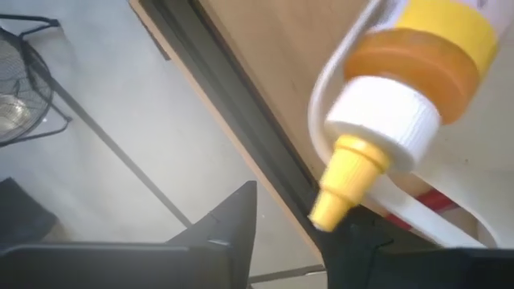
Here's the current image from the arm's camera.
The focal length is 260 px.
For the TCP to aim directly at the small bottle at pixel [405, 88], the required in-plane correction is 2.5cm to the right and 4.7cm up.
